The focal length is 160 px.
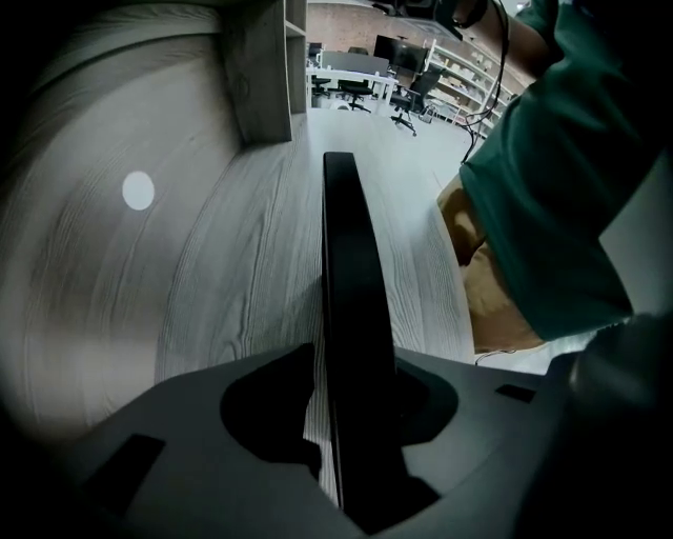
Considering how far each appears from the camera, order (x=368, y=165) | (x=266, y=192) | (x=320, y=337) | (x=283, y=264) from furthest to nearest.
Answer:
(x=368, y=165) → (x=266, y=192) → (x=283, y=264) → (x=320, y=337)

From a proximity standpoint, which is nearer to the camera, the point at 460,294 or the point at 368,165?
the point at 460,294

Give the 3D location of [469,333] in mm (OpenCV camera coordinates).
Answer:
(206, 102, 196)

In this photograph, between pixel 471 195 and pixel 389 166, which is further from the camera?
pixel 389 166

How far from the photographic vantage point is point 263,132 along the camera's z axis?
28.7 centimetres

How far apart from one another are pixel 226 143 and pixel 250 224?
0.761 feet

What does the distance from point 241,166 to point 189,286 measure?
0.263m

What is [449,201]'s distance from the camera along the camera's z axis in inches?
10.77

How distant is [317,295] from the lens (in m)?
0.197

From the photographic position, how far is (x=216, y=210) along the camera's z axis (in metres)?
0.230

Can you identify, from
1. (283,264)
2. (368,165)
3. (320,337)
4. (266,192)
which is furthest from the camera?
(368,165)

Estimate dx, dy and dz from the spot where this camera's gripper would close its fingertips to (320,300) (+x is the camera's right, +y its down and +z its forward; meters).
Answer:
(-0.030, -0.013, 0.085)

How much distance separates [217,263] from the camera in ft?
0.645

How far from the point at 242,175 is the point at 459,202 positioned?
0.435 metres

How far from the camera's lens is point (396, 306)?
20.2 cm

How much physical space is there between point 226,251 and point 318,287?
0.482ft

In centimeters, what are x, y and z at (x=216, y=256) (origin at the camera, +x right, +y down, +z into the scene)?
(-17.8, -1.7, 20.0)

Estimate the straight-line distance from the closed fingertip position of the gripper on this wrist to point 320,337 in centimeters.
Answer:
8.0

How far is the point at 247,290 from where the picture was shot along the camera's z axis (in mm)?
189

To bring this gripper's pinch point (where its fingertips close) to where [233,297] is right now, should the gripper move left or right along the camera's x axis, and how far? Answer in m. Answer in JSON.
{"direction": "left", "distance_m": 0.142}

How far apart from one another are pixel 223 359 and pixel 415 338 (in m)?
0.246

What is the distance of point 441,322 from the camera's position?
19.9 cm

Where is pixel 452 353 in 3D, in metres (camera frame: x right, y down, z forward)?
(0.166, 0.123, 0.183)

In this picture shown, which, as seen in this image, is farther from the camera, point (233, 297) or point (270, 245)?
point (270, 245)

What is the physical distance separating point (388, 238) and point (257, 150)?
36.3cm

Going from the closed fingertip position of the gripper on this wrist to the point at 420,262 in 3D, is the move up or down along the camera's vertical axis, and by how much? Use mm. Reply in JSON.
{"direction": "up", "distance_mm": 62}

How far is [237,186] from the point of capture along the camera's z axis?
9.97 inches
